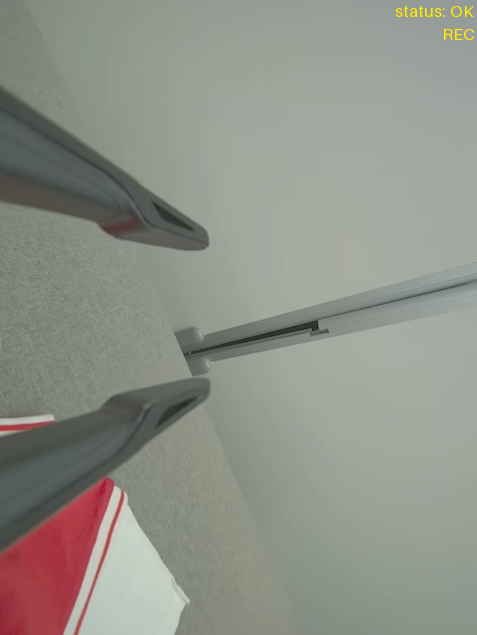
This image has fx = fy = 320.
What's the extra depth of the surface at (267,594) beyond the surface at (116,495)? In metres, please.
About 0.205 meters
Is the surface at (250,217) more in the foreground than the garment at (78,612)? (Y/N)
N
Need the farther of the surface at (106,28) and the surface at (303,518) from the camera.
The surface at (303,518)
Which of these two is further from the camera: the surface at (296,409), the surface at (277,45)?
The surface at (296,409)
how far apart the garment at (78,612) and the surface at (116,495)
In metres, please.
About 0.073 meters
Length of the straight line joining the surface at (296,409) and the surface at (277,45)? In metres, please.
About 0.648 meters
